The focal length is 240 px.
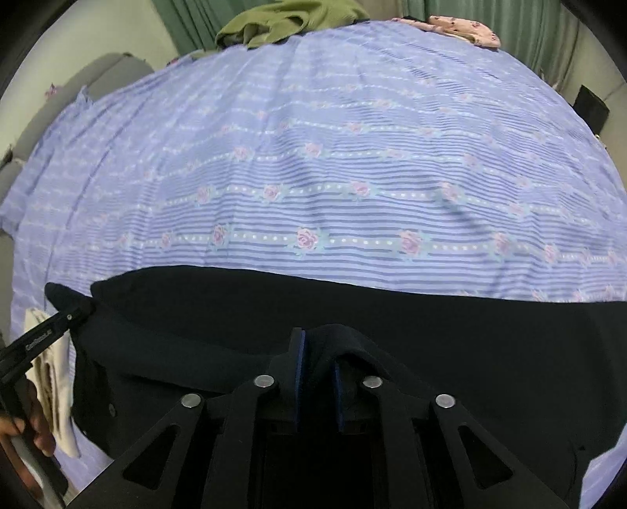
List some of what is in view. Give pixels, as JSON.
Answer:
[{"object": "grey headboard", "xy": [113, 74]}]

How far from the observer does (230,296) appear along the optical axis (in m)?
0.17

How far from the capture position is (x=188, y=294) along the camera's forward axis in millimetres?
171

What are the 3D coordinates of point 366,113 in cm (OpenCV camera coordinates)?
(6.1, -19.0, 24.5)

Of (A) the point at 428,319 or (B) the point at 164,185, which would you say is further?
(B) the point at 164,185

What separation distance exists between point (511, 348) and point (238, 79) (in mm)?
580

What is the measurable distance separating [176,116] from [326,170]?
0.37 metres

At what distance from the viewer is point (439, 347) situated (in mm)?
140

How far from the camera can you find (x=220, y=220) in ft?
0.72

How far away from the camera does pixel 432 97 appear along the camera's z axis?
0.25 meters

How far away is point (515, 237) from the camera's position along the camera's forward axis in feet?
0.55

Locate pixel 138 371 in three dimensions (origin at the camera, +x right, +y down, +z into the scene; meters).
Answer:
(-0.168, 0.097, 0.166)

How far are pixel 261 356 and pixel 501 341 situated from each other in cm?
17.6

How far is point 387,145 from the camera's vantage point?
0.22 metres

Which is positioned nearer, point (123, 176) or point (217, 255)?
point (217, 255)

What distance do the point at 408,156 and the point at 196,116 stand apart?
35.3 centimetres

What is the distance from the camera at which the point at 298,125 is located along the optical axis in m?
0.25

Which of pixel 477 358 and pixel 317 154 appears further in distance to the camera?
pixel 317 154
